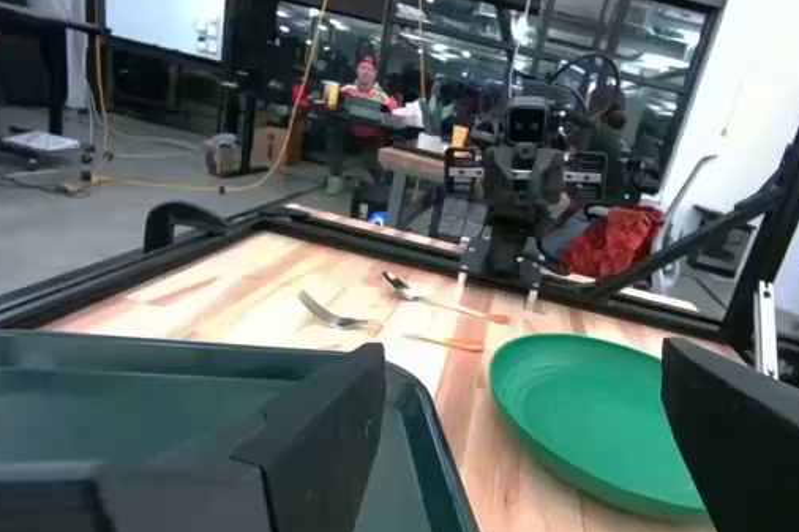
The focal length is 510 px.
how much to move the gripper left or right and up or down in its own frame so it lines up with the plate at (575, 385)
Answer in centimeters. You'd move 9.1 centimeters right and 22.9 centimeters down.
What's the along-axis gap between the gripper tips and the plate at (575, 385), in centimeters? Roughly 35.2 centimeters.
